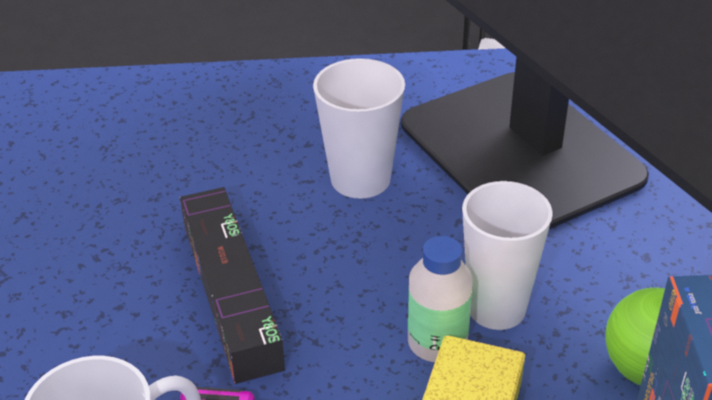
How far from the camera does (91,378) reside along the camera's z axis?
0.744 meters

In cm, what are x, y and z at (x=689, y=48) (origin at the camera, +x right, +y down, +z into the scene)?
(25.1, -11.4, 79.6)

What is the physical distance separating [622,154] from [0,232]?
0.604 meters

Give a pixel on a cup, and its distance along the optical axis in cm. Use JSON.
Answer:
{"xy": [504, 258], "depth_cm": 82.3}

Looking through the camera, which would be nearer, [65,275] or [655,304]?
[655,304]

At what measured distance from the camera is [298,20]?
273.4 centimetres

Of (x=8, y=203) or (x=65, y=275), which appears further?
(x=8, y=203)

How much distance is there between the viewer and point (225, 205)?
0.954 meters

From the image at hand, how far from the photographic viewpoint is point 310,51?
2.623m

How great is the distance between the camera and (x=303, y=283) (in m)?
0.934

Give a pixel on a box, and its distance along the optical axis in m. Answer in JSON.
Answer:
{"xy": [232, 286], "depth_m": 0.877}

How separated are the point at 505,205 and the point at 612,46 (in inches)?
6.27

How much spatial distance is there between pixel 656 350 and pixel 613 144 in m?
0.385

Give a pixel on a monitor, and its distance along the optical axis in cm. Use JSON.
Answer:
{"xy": [603, 73], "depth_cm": 89.9}

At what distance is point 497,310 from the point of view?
2.858ft

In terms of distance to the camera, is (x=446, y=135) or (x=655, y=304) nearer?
(x=655, y=304)

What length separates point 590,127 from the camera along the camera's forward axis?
1081mm

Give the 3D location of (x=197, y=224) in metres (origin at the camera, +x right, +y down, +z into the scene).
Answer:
(-0.140, 0.021, 0.936)

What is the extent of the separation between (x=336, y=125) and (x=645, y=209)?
0.999ft

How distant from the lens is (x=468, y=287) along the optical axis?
825mm
